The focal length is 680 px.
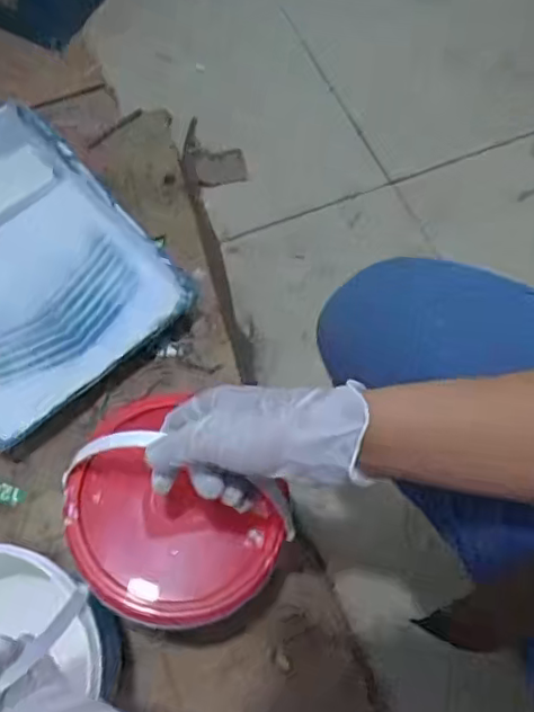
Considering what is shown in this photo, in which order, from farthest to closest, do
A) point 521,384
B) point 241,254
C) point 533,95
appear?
point 533,95 > point 241,254 > point 521,384

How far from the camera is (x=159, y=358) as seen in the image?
792mm

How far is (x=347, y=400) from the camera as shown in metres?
0.394

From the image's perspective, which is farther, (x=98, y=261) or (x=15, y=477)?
(x=98, y=261)

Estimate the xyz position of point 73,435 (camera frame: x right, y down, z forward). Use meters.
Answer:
(-0.210, 0.086, 0.729)

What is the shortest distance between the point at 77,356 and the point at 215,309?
17.3 cm

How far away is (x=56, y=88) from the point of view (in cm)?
96.8

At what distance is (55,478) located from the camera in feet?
2.345

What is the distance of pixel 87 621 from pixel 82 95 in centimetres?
70.3

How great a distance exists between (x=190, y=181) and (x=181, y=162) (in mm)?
36

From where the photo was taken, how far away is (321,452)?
39.1cm

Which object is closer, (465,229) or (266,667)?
(266,667)

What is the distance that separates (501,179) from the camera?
89.7 cm

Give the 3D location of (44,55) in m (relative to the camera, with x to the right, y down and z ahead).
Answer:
(-0.328, -0.443, 0.970)

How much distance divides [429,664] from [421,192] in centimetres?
54.0

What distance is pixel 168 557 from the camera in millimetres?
518

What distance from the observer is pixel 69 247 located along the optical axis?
804 millimetres

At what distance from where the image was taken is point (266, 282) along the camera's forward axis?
0.842 metres

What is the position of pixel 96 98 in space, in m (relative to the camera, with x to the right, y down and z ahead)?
(-0.240, -0.361, 0.931)

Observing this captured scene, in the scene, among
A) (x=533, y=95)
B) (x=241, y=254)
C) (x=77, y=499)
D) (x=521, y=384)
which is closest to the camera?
(x=521, y=384)

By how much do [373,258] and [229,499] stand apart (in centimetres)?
50.0
